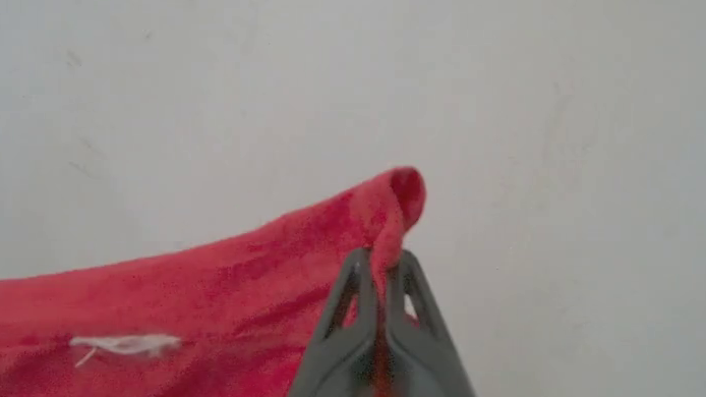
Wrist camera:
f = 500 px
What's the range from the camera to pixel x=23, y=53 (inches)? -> 17.8 inches
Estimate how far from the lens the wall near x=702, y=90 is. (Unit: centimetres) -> 37.3 centimetres
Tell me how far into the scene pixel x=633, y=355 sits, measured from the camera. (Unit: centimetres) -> 44.7 centimetres
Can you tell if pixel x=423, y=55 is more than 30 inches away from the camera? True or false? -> false
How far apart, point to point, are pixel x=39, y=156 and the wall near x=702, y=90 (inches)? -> 22.4 inches
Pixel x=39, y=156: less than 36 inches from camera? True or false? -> true
